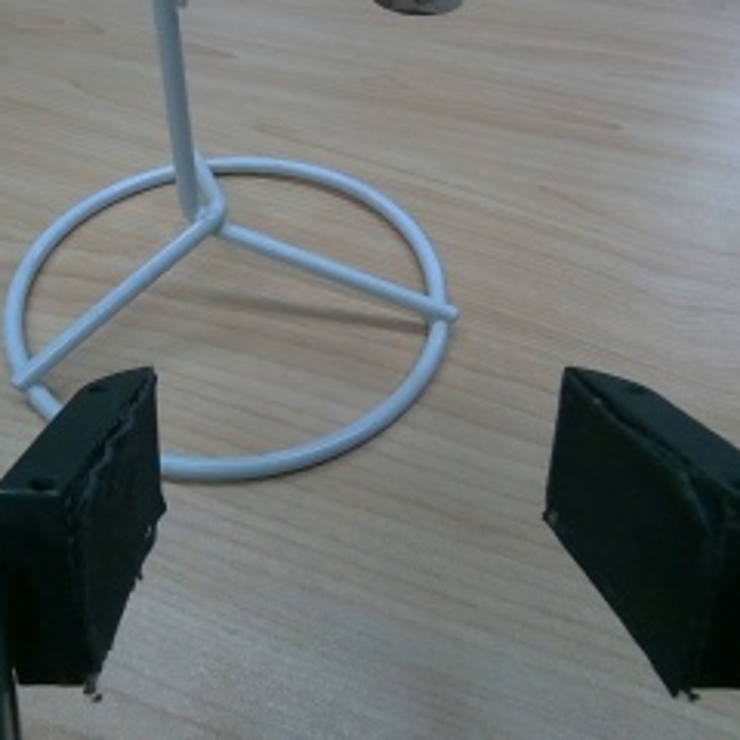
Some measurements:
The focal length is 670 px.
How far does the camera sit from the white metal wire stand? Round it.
around 0.19 meters
